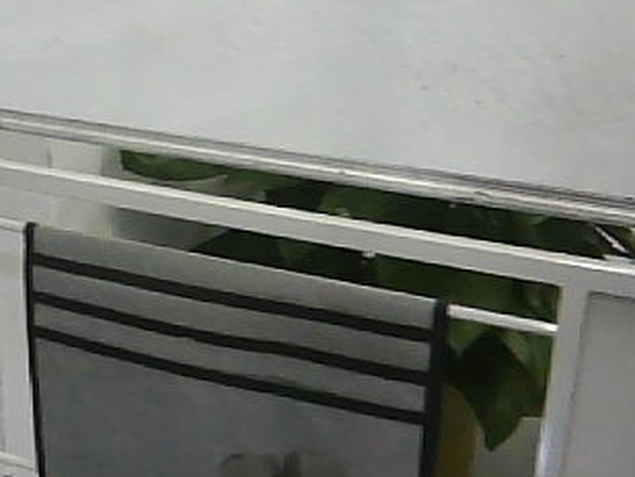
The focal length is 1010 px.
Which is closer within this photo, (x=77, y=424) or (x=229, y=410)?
(x=229, y=410)

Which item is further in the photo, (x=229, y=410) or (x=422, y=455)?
(x=229, y=410)

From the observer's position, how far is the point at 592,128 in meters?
0.705

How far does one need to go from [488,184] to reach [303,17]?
18.3 cm

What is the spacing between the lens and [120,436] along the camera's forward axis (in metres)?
0.918

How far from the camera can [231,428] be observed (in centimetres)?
87.1

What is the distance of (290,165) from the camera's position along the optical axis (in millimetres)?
789

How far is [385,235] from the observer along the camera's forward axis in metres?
0.802

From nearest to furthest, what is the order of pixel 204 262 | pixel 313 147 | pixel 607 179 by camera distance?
pixel 607 179 → pixel 313 147 → pixel 204 262

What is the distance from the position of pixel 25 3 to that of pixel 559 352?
529mm

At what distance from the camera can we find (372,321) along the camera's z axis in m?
0.790

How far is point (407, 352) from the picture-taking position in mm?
782

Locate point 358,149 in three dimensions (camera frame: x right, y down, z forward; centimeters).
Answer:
(3.0, -6.7, 77.2)

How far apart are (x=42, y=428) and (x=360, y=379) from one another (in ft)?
1.124

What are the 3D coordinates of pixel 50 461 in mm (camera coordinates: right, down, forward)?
(-257, 215, 964)

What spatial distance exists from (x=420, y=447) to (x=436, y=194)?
7.78 inches

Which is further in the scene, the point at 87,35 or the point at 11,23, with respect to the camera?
the point at 11,23

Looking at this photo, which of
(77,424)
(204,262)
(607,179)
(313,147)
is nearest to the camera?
(607,179)

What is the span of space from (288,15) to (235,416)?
339mm

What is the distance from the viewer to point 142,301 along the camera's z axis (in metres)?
0.874

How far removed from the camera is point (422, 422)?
786mm

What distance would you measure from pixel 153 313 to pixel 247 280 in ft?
0.326

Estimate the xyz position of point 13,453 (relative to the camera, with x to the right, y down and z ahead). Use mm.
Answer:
(-322, 228, 1061)
